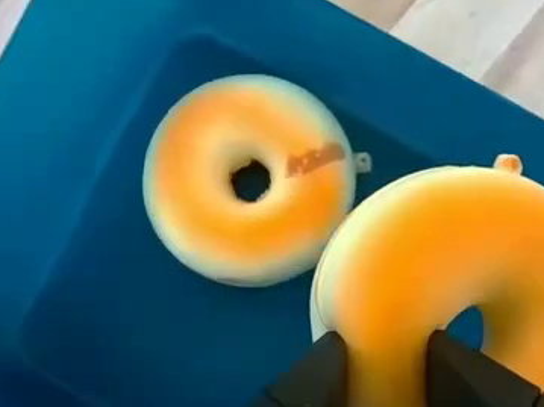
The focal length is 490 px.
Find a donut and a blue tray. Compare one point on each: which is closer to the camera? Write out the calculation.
Donut: at (249, 121), depth ~ 18.4 cm
Blue tray: at (50, 345), depth ~ 21.9 cm
Depths: 18.4 < 21.9
Answer: donut
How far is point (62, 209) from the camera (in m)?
0.21
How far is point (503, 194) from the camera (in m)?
0.11
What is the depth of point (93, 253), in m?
0.22
